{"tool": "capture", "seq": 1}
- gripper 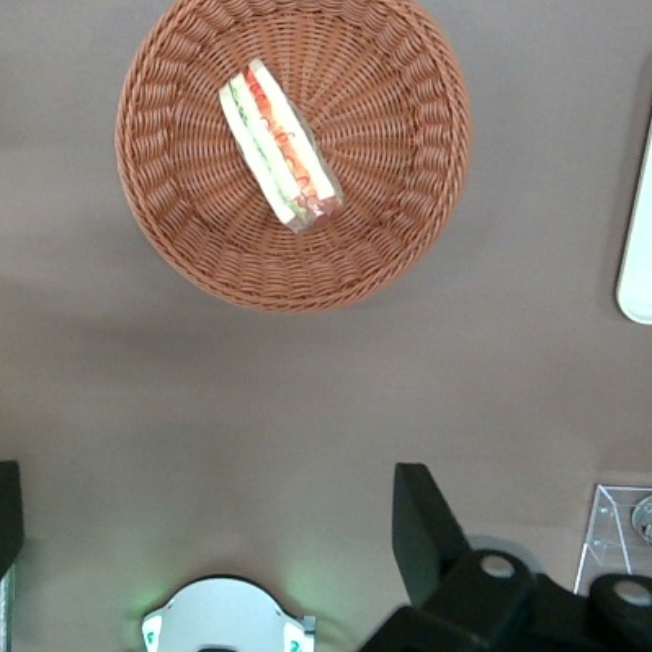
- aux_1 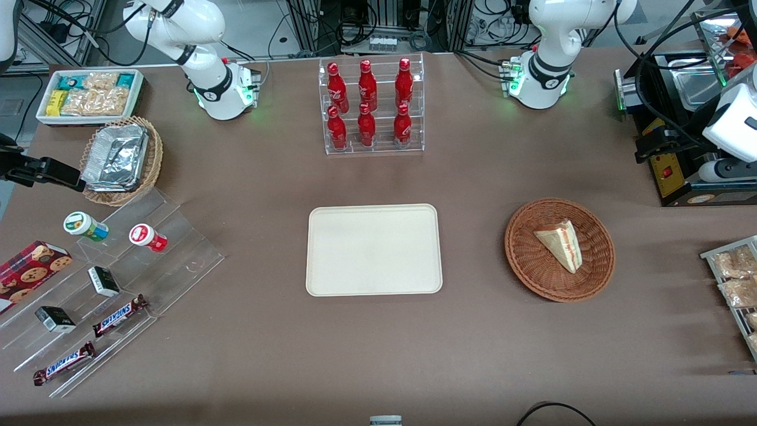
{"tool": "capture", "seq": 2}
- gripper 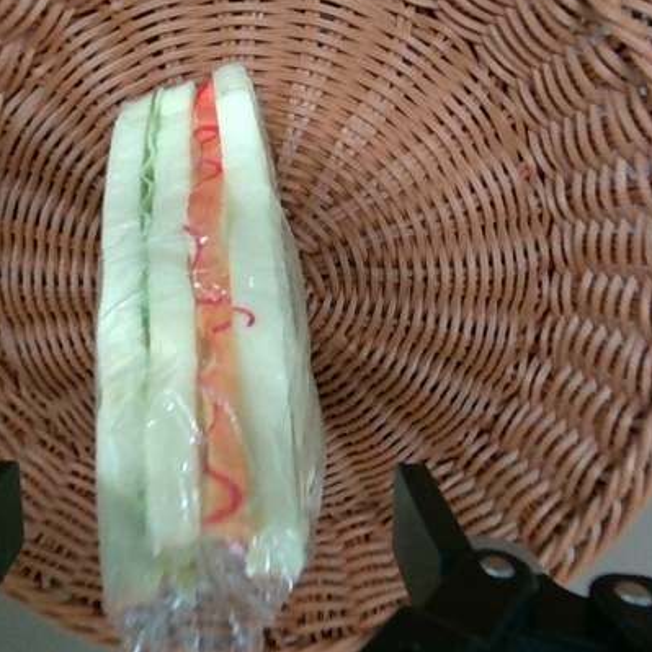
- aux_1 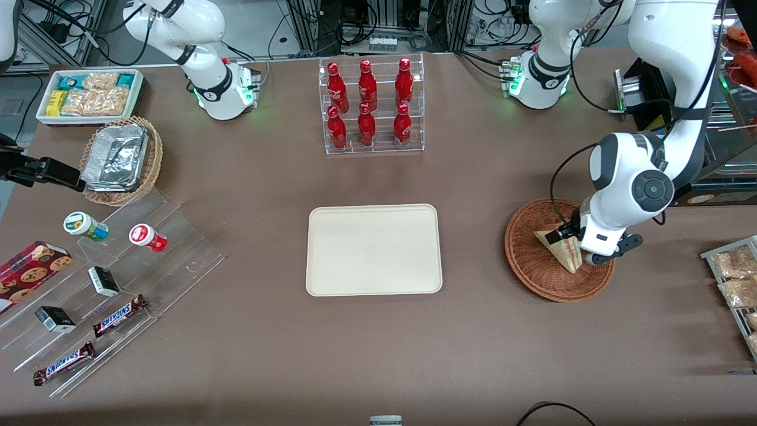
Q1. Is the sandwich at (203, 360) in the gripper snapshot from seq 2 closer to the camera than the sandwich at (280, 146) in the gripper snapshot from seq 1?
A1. yep

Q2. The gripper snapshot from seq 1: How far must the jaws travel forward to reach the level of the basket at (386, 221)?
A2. 42.3 cm

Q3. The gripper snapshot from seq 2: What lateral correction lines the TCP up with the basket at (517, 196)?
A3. 10.4 cm to the right

